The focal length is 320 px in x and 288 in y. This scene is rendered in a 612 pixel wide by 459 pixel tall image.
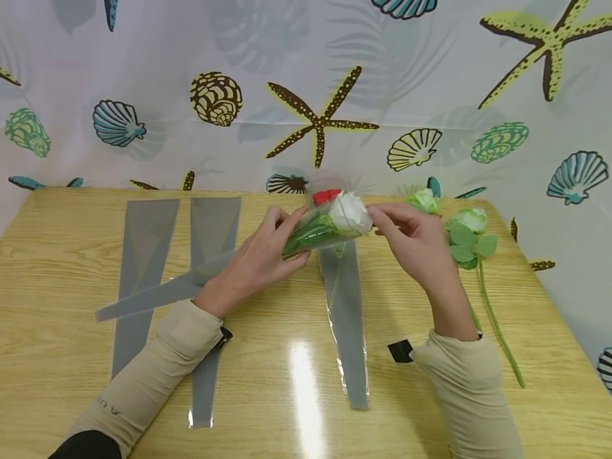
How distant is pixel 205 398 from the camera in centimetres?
42.9

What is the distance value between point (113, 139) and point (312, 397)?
1.837ft

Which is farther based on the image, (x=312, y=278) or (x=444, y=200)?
(x=444, y=200)

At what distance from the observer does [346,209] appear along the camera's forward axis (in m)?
0.44

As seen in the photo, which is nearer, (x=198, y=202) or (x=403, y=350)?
(x=403, y=350)

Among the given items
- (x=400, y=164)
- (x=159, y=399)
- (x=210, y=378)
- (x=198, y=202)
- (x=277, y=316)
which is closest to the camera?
(x=159, y=399)

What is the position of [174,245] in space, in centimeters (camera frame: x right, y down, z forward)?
(-24.5, 3.4, 57.5)

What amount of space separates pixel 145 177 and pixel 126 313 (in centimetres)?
30.9

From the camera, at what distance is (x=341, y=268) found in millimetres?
565

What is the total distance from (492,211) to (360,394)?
520 mm

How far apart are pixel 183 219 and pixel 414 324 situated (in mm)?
467

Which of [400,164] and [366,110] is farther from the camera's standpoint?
[400,164]

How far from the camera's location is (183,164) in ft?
2.01

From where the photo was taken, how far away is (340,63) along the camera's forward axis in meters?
0.47

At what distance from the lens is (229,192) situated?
2.186 ft

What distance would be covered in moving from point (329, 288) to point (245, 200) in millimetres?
284

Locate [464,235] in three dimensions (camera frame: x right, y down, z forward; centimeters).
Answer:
(30.2, 1.3, 65.2)

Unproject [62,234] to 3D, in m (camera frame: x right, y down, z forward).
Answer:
(-0.453, 0.011, 0.550)

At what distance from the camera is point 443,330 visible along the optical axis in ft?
1.27

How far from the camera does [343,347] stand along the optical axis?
19.35 inches

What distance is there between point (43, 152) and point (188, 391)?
0.53 metres

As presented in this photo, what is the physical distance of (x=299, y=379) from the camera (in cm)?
46.1

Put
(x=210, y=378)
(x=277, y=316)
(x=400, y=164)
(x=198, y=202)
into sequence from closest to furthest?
1. (x=210, y=378)
2. (x=277, y=316)
3. (x=400, y=164)
4. (x=198, y=202)
